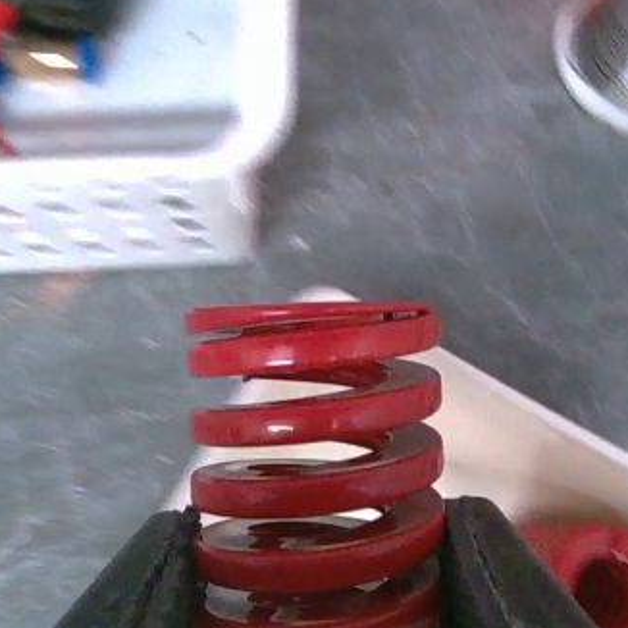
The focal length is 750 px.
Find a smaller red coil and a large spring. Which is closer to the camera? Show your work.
Smaller red coil: at (611, 582), depth ≈ 18.3 cm
Large spring: at (313, 482), depth ≈ 8.0 cm
Comparison: 8.0 < 18.3
Closer to the camera: large spring
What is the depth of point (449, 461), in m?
0.214
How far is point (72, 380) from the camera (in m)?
0.226
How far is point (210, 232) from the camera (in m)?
0.205
